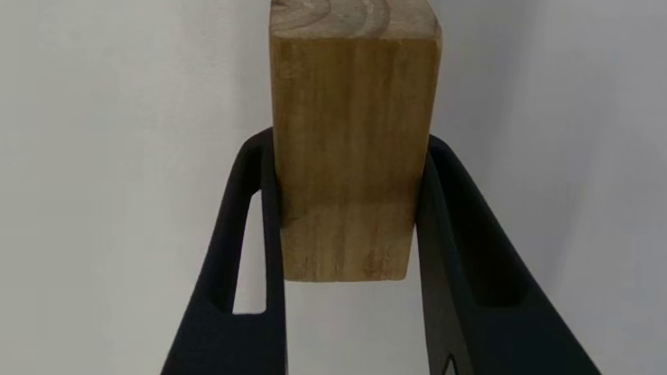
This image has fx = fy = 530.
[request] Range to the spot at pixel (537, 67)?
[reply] Around 0.15 m.
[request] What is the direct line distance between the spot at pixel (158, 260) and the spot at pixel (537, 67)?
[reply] Around 0.14 m.
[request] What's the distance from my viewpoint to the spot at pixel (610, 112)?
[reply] Around 0.16 m.
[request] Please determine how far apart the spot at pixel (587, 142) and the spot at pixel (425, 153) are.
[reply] Around 0.08 m.
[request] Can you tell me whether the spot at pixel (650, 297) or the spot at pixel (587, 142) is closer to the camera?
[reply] The spot at pixel (587, 142).
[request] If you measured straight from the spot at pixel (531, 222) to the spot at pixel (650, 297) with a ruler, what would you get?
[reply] Around 0.05 m.
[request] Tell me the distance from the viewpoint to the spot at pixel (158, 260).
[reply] Around 0.18 m.
